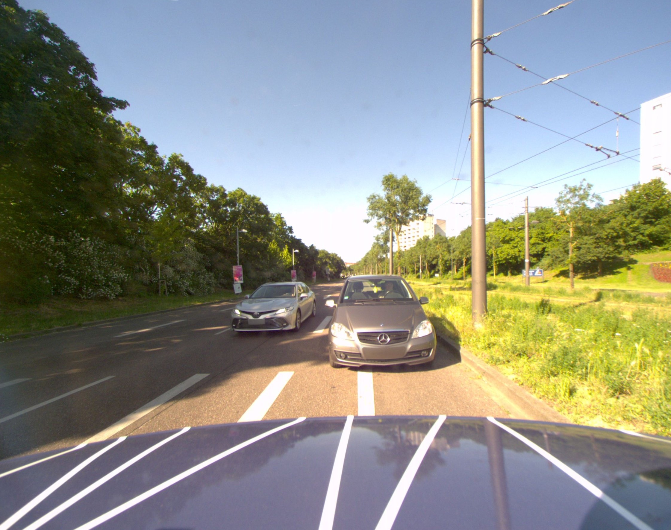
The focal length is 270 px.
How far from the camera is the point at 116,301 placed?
53.2ft

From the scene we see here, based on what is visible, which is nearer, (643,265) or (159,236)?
(159,236)

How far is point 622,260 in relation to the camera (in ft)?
113

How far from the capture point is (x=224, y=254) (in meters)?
32.8

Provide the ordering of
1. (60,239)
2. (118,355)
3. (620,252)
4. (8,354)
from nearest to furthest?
(118,355) < (8,354) < (60,239) < (620,252)

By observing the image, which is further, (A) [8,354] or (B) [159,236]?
(B) [159,236]

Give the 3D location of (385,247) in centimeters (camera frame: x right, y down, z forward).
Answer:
(570, -193, 3025)

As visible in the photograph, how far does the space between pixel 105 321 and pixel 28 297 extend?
3.78 meters

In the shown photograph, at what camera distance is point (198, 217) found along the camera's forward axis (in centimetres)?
3060

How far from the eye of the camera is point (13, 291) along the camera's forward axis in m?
12.8

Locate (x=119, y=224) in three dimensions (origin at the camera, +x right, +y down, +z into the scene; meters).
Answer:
(-15.12, -2.84, 20.34)

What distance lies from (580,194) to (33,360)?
2770 centimetres

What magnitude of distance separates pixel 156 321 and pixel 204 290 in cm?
1115

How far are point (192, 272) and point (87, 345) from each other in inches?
711

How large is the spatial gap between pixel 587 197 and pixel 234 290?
30886 millimetres

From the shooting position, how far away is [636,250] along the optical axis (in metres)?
34.7

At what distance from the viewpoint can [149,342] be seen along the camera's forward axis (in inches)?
312

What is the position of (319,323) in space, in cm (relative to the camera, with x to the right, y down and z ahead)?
(-55, 216, 996)

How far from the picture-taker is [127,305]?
16.2m

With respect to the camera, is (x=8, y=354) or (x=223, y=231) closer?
(x=8, y=354)

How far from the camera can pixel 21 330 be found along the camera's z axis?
9.68m

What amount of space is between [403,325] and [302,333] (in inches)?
185

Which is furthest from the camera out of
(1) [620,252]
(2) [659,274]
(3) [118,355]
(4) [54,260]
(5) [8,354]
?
(1) [620,252]
